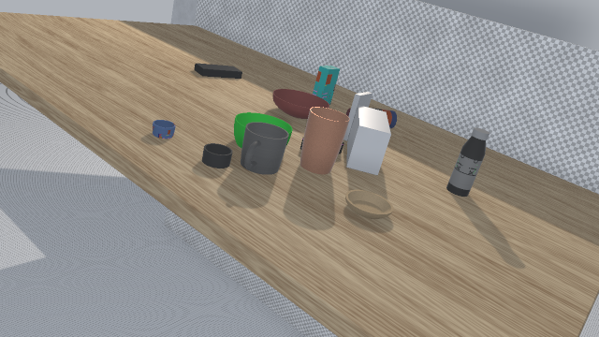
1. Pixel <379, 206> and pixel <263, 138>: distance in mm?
219
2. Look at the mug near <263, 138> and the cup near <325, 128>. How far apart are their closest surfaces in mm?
41
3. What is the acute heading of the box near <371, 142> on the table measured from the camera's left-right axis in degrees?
84
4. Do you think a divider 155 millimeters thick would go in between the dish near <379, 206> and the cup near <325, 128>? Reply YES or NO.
NO.
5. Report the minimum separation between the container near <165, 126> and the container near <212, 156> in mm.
83
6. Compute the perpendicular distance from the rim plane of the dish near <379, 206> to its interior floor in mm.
13
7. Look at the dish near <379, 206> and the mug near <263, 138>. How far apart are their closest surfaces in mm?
125
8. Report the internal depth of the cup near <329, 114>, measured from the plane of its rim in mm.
101
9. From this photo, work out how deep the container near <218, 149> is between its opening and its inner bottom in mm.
20
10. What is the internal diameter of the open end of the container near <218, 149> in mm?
42
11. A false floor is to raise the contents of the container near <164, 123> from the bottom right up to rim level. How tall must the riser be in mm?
17
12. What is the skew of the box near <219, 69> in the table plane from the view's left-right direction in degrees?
35
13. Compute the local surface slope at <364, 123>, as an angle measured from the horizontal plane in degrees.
2
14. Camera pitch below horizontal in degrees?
23
